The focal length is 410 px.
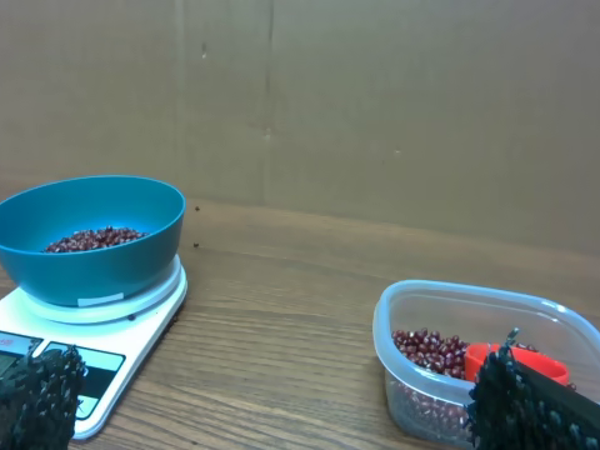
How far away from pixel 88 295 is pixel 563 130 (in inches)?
22.75

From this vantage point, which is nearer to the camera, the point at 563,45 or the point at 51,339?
the point at 51,339

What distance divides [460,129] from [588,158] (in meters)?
0.16

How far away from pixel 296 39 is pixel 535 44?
29.5 cm

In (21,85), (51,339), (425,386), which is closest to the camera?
(425,386)

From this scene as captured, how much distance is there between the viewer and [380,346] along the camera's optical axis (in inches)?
10.77

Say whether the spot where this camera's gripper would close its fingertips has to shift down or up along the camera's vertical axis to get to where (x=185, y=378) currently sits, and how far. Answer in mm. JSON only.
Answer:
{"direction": "down", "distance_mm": 89}

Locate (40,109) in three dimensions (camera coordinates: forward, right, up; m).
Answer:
(0.653, -0.433, 0.193)

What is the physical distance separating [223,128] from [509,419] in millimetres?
580

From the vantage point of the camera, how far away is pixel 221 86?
0.59 meters

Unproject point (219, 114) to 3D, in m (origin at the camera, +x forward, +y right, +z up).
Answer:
(0.603, -0.121, 0.166)

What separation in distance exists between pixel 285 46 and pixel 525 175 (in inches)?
14.58

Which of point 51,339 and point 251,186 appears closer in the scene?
point 51,339

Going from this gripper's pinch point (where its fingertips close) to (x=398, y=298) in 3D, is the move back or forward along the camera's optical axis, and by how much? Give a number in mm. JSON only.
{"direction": "forward", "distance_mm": 233}

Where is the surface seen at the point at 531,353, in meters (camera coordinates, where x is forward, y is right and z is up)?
(0.306, 0.171, -0.095)

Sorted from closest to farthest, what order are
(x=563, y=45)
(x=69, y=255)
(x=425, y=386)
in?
(x=425, y=386) < (x=69, y=255) < (x=563, y=45)

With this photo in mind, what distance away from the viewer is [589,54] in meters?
0.49

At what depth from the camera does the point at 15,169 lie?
0.71 m

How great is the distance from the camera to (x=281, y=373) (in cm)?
33.6

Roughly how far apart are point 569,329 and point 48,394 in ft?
1.15

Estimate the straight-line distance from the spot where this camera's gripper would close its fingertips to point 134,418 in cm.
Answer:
24.5

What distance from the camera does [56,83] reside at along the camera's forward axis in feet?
2.06

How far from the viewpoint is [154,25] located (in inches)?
22.40

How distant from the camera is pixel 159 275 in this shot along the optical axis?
1.170ft

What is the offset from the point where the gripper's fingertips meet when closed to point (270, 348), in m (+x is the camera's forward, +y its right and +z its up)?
(0.266, -0.022, -0.075)

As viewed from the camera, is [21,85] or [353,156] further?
[21,85]

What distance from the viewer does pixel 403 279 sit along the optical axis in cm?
48.3
